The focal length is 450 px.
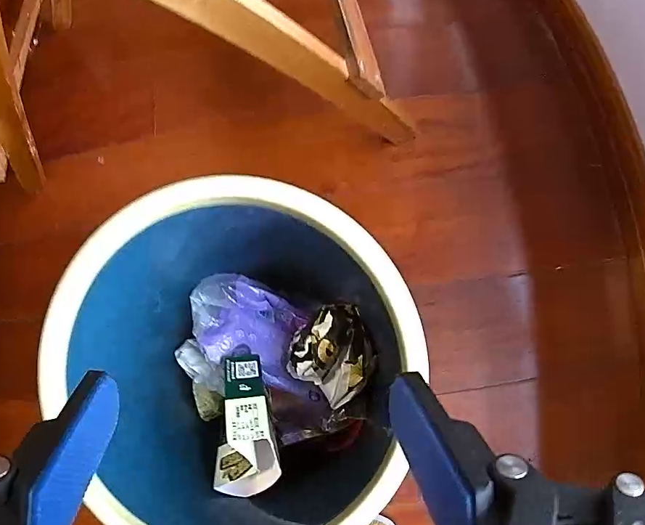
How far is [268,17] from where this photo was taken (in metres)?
0.27

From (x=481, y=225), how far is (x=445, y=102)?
162 millimetres

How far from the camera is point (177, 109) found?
0.54 meters

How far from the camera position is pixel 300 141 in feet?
1.72

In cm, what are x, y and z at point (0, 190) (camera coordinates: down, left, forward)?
(-10.5, 46.6, 52.5)

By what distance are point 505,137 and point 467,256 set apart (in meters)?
0.16

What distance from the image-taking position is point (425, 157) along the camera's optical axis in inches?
20.21

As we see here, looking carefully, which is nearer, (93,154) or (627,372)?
(627,372)

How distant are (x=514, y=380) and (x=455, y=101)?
34.1 cm

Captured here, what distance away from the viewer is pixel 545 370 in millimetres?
459

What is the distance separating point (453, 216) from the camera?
49.8 centimetres

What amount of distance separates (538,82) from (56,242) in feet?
2.25

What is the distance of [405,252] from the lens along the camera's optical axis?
49.3cm

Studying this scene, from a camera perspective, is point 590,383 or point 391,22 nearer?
point 590,383

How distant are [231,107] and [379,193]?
21.5 centimetres

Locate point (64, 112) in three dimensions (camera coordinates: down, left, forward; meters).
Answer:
(-0.221, 0.369, 0.547)

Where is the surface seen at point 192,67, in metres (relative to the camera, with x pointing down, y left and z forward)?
(-0.265, 0.170, 0.549)

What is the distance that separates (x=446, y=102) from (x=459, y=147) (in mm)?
62

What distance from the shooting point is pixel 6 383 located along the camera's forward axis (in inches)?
18.47

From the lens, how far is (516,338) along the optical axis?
46.8cm
